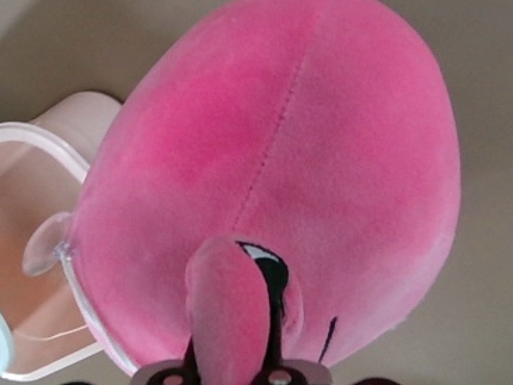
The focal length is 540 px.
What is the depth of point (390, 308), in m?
0.166
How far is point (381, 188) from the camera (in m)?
0.164
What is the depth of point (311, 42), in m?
0.180
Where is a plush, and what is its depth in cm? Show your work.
Location: (289, 132)
Edges: (107, 349), (429, 52)
Size in the image = sqrt((429 - 107)^2 + (349 - 52)^2) = 438 px
Actual size: about 14.3 cm
Distance = focal length * actual size / size in the image = 540 * 14.3 / 438 = 17.6 cm
